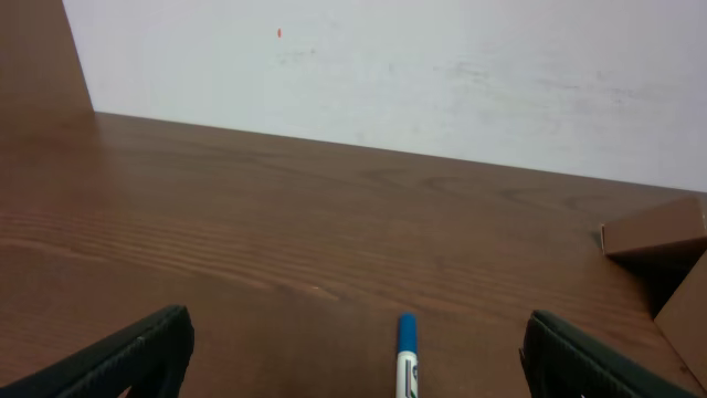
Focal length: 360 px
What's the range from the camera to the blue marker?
roughly 26.7 centimeters
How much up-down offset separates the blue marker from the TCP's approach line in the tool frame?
down: 14.4 centimeters
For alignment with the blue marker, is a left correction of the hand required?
no
